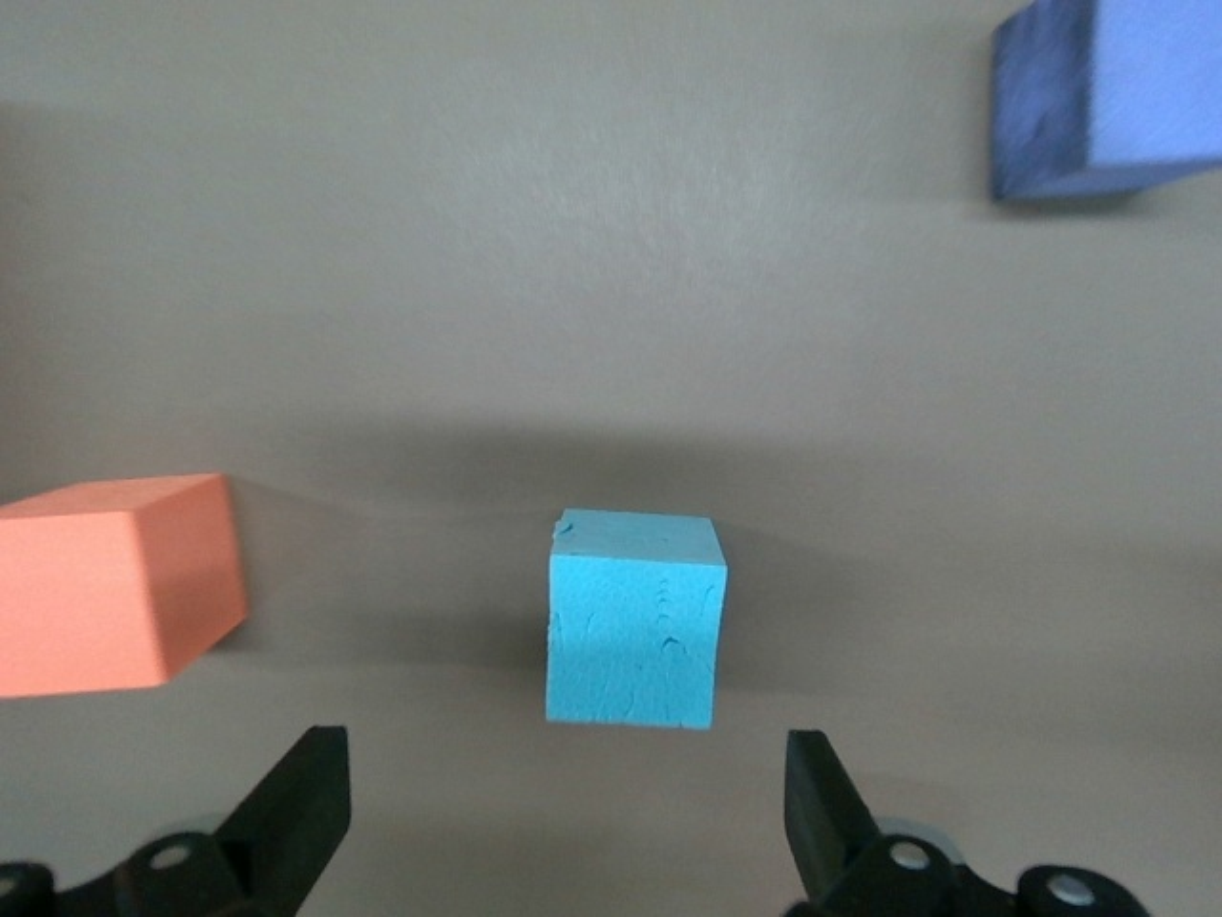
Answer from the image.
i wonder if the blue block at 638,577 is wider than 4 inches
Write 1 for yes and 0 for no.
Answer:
0
